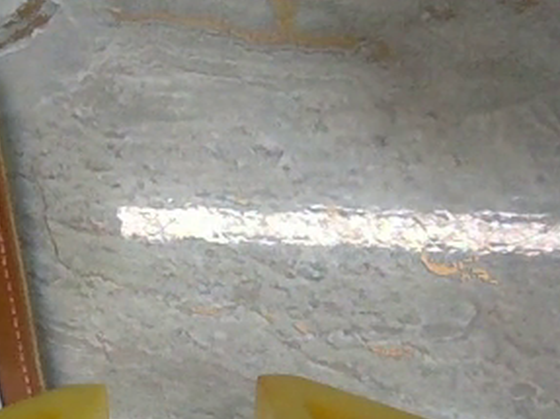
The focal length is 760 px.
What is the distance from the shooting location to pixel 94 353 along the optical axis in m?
0.166

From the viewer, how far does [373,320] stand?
145 millimetres

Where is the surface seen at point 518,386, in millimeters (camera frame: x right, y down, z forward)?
(41, 31, 144)

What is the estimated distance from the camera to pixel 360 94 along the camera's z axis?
0.126 metres

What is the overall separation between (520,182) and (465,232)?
0.041ft

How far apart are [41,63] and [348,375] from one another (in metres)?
0.083

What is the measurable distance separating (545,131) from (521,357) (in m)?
0.042

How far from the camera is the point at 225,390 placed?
0.530 ft

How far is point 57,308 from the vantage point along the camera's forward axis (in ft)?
0.534

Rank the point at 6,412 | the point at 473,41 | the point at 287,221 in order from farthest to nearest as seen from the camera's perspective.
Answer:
the point at 287,221 → the point at 473,41 → the point at 6,412

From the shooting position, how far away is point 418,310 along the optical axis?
14.2cm

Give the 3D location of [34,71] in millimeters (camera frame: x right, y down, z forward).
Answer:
(-46, -26, 138)

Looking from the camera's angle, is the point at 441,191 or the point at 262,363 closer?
the point at 441,191

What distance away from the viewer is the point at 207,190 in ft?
0.462

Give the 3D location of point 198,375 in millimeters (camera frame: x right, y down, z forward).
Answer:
(-17, 34, 161)

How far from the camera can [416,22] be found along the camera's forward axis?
0.119 m

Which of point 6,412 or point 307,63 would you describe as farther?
point 307,63

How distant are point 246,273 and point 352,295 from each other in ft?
0.065

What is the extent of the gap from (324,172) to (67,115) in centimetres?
5.0

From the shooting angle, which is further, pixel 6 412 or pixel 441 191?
pixel 441 191

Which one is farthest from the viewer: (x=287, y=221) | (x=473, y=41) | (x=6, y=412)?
(x=287, y=221)

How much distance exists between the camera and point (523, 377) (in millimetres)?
143
